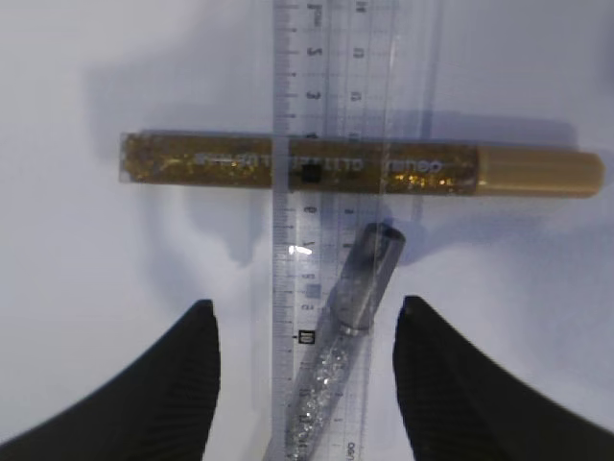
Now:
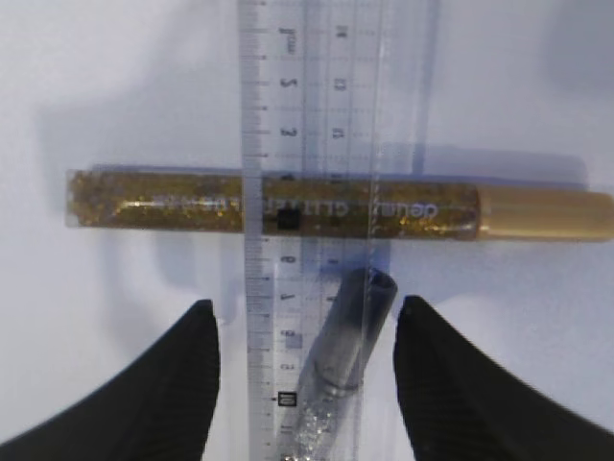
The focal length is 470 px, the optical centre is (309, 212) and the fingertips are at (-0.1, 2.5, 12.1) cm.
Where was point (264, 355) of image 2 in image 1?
[287, 297]
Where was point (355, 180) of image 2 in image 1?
[370, 138]
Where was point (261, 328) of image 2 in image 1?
[285, 272]
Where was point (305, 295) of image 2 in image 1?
[324, 242]
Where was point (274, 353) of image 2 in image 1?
[296, 295]
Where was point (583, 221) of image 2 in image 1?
[572, 176]
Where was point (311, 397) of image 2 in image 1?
[327, 336]
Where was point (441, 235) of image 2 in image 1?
[445, 190]
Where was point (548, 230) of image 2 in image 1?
[539, 184]
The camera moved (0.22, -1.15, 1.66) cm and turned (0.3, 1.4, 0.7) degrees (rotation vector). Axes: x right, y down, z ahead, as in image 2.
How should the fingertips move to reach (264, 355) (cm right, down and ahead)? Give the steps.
Match in image 1: (287, 297)
Lens distortion: small
Without the rotation = (287, 297) rotated by (-0.3, -1.4, -0.7) degrees = (277, 300)
Shift in y = 300 − 355 = -55 px
Pixels from centre = 300 − 212 = 88 px
Depth = (focal length × move down − pixels from centre × move ahead) / shift = (470 × (-1.15) − 88 × 1.66) / (-55) = (-540.5 − 146.08) / (-55) = -686.58 / (-55) = 12.5 cm
Right of the camera = (x − centre x) × depth / focal length = (264 − 309) × 12.5 / 470 = -1.2 cm
Down from the camera = (y − centre y) × depth / focal length = (355 − 212) × 12.5 / 470 = 3.8 cm
Offset = (right, down, depth) − fingertips = (-1.2, 3.8, 12.5) − (-0.1, 2.5, 12.1) = (-1.1, 1.3, 0.4) cm
Between the fingers? maybe
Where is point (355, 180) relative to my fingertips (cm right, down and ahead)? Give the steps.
Match in image 1: (370, 138)
Lens distortion: small
Without the rotation = (370, 138) rotated by (-0.3, -1.4, -0.7) degrees = (357, 140)
Shift in y = 140 − 180 = -40 px
Pixels from centre = 140 − 212 = -72 px
Depth = (focal length × move down − pixels from centre × move ahead) / shift = (470 × (-1.15) − (-72) × 1.66) / (-40) = (-540.5 − (-119.52)) / (-40) = -420.98 / (-40) = 10.5 cm
Right of the camera = (x − centre x) × depth / focal length = (355 − 309) × 10.5 / 470 = 1.0 cm
Down from the camera = (y − centre y) × depth / focal length = (180 − 212) × 10.5 / 470 = -0.7 cm
Offset = (right, down, depth) − fingertips = (1.0, -0.7, 10.5) − (-0.1, 2.5, 12.1) = (1.1, -3.2, -1.6) cm
Between the fingers? no
